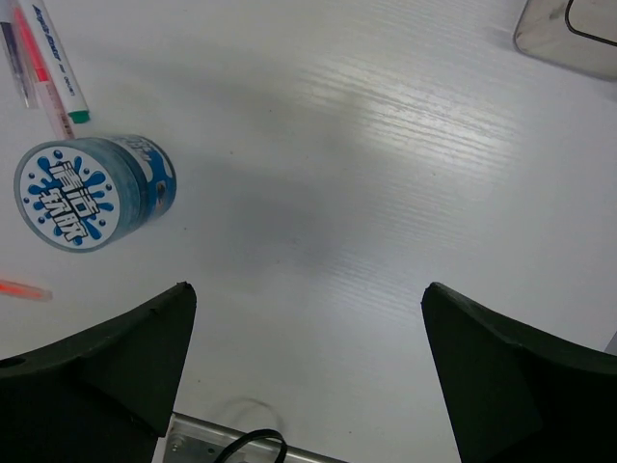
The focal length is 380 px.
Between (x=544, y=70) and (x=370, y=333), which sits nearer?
(x=544, y=70)

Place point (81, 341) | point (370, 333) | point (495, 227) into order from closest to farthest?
point (81, 341) < point (495, 227) < point (370, 333)

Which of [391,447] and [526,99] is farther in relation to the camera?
[391,447]

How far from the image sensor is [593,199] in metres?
0.256

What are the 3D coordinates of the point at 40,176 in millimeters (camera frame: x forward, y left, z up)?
(206, 152, 33)

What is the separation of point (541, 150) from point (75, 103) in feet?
1.029

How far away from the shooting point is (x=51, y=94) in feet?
0.851

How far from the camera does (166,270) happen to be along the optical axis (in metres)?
0.295

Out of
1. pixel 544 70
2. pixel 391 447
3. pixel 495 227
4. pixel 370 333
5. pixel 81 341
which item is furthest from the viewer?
pixel 391 447

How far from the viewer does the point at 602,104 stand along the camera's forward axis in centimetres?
23.8

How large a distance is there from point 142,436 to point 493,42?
0.878 ft

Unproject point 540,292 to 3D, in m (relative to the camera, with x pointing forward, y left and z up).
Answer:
(0.278, -0.166, -0.042)

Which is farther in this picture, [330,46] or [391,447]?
[391,447]

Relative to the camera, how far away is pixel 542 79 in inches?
9.28

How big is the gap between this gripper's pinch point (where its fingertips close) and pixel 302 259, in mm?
135

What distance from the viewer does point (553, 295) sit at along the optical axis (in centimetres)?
27.8

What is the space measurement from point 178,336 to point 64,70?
0.224m

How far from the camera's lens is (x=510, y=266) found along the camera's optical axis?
0.898 ft

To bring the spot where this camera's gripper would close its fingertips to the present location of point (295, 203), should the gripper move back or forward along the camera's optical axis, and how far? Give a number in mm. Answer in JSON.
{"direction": "forward", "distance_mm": 122}

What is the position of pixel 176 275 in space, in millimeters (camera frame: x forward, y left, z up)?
(295, 108, -31)

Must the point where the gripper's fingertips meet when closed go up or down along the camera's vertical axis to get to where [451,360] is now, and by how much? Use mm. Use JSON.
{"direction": "down", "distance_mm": 18}

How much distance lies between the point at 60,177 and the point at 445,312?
0.208 meters

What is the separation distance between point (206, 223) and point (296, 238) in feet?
0.221

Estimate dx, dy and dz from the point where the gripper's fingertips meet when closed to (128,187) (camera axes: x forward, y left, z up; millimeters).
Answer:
(64, 103, 49)

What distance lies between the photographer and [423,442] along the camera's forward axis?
0.327m

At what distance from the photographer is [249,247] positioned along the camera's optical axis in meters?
0.284

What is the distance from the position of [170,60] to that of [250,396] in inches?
10.58
